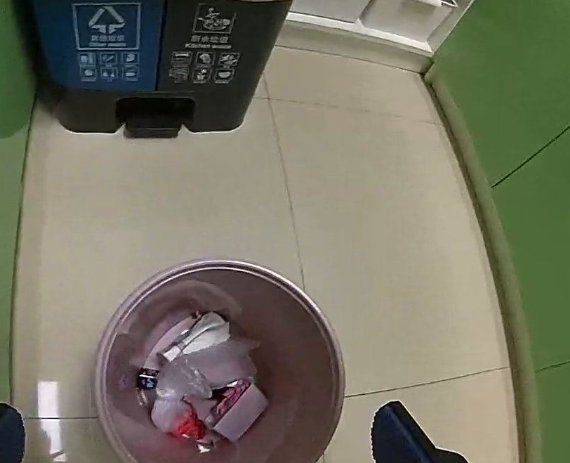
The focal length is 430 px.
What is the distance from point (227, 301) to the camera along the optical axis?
0.45 metres

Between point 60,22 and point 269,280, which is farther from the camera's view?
point 60,22

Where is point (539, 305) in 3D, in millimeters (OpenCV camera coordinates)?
(513, 123, 744)

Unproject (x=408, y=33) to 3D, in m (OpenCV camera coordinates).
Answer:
(0.332, -0.504, 0.993)

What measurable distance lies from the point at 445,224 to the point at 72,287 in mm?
736

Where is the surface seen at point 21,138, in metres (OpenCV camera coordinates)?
(-0.392, -0.157, 0.563)

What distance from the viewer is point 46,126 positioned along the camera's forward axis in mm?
696

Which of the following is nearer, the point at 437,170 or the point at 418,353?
the point at 418,353

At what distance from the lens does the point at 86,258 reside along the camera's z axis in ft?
2.02

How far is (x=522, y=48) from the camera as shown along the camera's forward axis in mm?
748

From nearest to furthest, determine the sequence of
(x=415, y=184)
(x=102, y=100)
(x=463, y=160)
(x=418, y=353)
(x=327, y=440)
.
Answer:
(x=327, y=440) → (x=102, y=100) → (x=418, y=353) → (x=415, y=184) → (x=463, y=160)

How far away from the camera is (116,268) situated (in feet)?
2.05

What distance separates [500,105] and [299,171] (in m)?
0.48

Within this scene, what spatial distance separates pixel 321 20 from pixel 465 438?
922 mm

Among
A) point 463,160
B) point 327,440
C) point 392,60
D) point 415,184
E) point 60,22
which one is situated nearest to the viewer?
point 327,440

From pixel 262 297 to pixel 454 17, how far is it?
91.6 cm

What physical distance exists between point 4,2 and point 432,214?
850 mm

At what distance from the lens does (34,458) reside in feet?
1.53

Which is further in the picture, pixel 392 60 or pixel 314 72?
pixel 392 60

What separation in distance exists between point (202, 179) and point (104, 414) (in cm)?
50.6

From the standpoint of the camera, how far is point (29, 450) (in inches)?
18.41

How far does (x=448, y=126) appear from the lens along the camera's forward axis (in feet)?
3.38

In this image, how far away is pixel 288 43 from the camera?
97.5 cm
